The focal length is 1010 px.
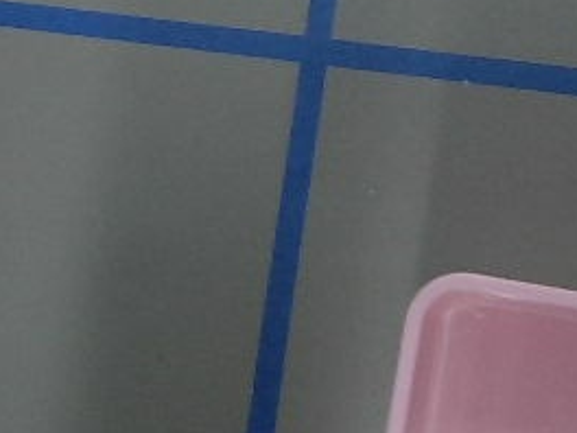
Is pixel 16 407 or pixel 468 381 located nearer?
pixel 468 381

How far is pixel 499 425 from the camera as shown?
35.8cm

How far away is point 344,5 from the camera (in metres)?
0.374

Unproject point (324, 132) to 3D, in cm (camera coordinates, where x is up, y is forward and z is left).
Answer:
(3.1, 37.3, -1.3)

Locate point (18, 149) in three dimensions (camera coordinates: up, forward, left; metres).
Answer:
(0.026, 0.390, 0.102)

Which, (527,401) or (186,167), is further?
(186,167)

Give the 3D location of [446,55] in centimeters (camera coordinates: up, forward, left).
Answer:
(5.9, 36.7, -5.9)

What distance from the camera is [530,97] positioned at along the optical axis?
1.189 ft

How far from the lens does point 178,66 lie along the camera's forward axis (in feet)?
1.254

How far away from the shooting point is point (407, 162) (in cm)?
36.8

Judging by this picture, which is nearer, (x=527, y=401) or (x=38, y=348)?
(x=527, y=401)

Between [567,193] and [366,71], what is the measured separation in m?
0.086

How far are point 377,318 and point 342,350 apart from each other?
0.017 metres

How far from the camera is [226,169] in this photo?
0.378 metres

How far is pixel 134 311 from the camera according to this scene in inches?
15.04

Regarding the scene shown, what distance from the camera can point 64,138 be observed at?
388mm

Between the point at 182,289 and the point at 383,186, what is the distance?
83 millimetres

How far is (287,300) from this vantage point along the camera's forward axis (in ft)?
1.226

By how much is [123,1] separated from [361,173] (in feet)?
0.373

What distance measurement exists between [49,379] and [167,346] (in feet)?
0.149

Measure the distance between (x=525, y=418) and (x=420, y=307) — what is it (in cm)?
11.5
